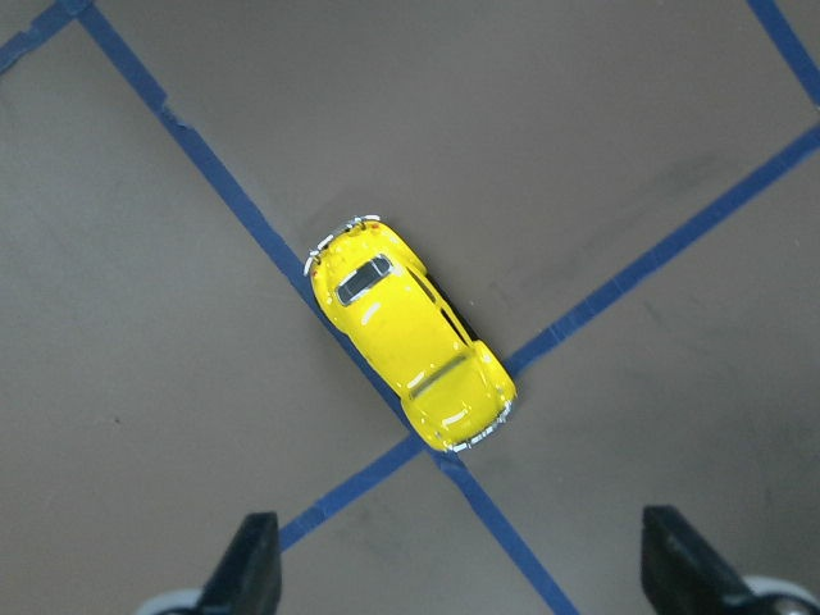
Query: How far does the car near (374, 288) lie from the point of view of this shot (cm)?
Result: About 24.2 cm
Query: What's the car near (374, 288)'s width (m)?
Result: About 0.042 m
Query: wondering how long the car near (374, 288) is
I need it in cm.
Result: About 11.2 cm
